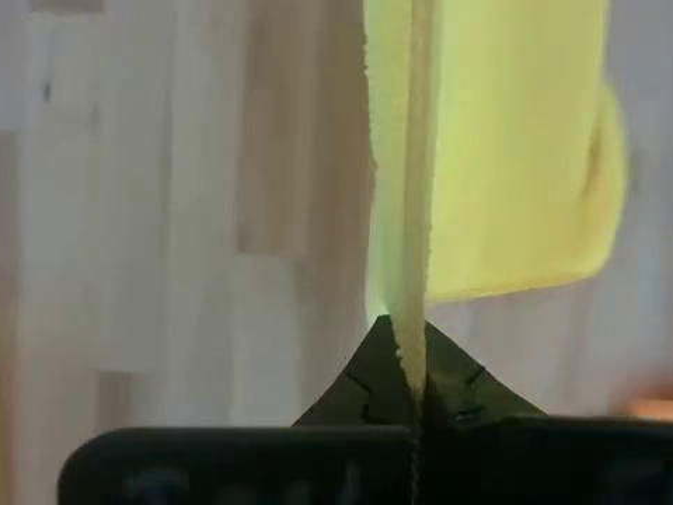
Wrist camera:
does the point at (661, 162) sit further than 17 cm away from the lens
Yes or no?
Yes.

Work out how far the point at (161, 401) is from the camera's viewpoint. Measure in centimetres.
It's roughly 29.9 cm from the lens.

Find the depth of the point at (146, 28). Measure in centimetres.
It's about 28.5 cm away.

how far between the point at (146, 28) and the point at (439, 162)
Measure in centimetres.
Approximately 20.0 cm.

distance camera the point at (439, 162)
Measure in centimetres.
About 28.5 cm.

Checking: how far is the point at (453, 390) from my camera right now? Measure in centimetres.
It's about 6.8 cm away.

